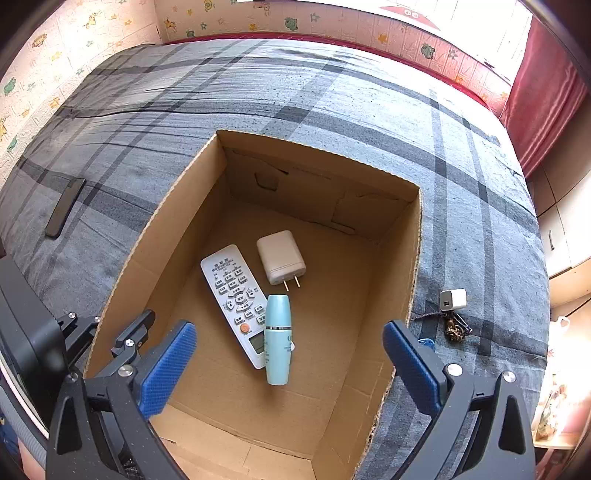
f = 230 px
The camera sees the spot at pixel 334,395 at a depth of 21.0 centimeters.
Seen from the camera, the spot at pixel 369,175 lies at a depth of 19.3 centimeters.
The camera sees the spot at pixel 446,206 at a depth of 31.0 centimeters.
The distance separating the spot at pixel 369,175 and the spot at pixel 286,314 is roughly 15.1 centimeters.
The z-distance from the camera to the spot at pixel 327,239 is 28.1 centimeters.
From the camera's viewpoint, the closer of the spot at pixel 151,251 and the spot at pixel 326,217 is the spot at pixel 151,251.
The z-distance from the camera to the spot at pixel 286,314 is 20.8 centimeters.
The spot at pixel 151,251 lies at a distance from the spot at pixel 334,395 of about 23.0 centimeters.
